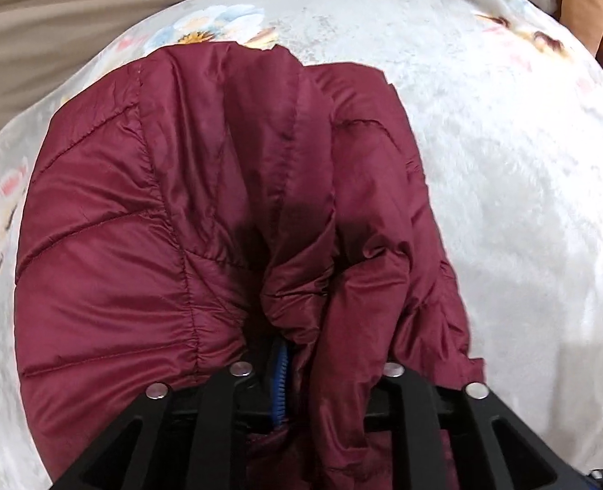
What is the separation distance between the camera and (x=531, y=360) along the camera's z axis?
105 mm

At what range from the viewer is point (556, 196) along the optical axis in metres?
0.14

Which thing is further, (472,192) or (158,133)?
(472,192)

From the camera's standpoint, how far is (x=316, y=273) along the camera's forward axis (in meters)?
0.10

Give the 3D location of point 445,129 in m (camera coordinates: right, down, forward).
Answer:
(0.104, -0.085, 0.176)

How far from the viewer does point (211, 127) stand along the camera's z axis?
4.63 inches

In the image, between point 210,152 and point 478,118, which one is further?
point 478,118

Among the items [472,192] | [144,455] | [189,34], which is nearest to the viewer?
[144,455]

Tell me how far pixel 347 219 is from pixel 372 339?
0.138ft

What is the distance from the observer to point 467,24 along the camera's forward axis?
21.4 cm

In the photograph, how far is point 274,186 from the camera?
0.330 feet

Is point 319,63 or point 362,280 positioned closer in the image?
point 362,280

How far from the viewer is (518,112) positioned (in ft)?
0.56

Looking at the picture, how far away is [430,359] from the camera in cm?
9.2

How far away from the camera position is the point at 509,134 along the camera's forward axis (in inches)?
6.47

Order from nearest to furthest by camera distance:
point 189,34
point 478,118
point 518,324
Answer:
point 518,324 → point 478,118 → point 189,34

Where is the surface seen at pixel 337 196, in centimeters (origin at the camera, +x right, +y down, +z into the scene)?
(1.3, -1.8, 10.2)

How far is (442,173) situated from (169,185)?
15.8 centimetres

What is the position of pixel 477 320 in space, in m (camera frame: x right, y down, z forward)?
(0.092, 0.040, 0.124)

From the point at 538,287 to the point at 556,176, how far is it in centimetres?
9.5

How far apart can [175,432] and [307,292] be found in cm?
6.4

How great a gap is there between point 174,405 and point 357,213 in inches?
3.40

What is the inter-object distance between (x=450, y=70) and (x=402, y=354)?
250 millimetres
